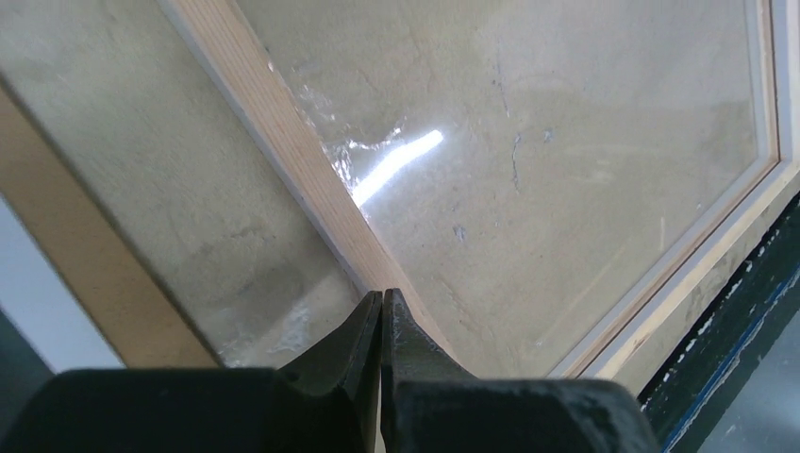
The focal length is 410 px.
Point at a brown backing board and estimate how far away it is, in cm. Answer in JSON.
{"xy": [148, 334], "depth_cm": 14.0}
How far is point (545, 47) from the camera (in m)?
0.199
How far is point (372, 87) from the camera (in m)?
0.162
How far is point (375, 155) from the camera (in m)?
0.169
